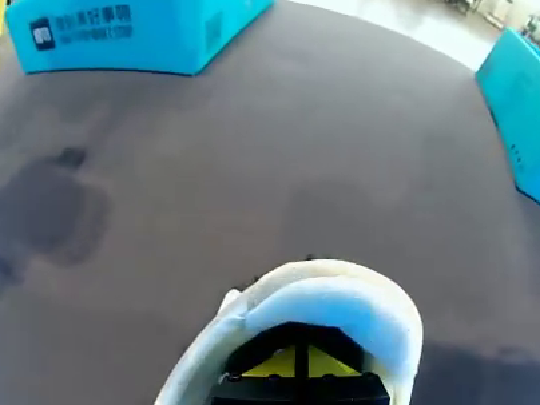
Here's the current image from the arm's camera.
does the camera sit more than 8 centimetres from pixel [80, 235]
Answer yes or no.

Yes.

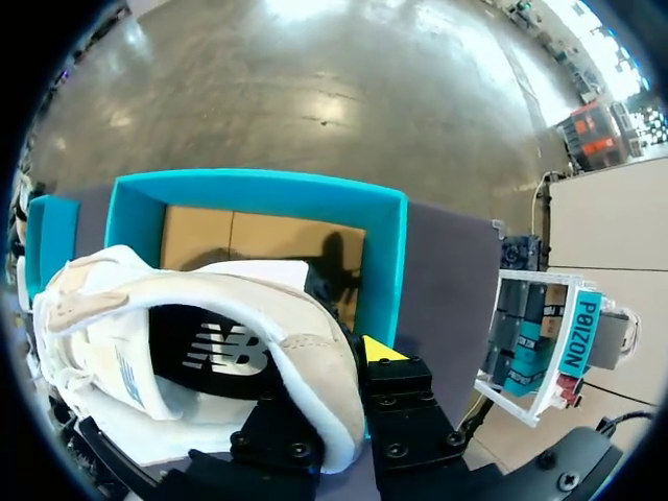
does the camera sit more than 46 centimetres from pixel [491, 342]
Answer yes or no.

Yes.

